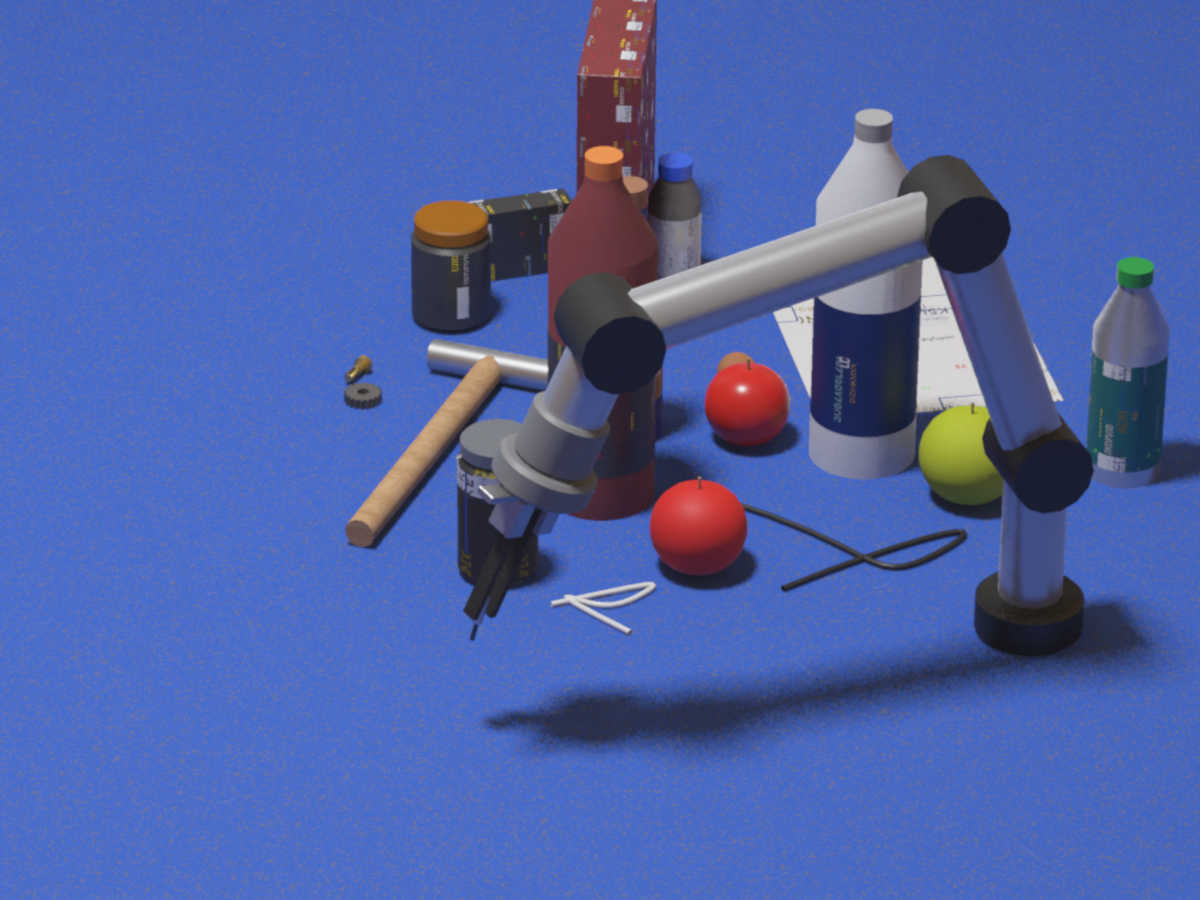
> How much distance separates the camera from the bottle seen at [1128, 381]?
4.50 m
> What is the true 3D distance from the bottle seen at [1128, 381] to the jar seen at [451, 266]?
0.61 m
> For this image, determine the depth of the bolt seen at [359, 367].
4.70 m
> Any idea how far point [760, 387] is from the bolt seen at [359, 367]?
0.36 m
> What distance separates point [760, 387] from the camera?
4.57 m
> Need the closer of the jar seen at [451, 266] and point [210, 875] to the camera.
Point [210, 875]
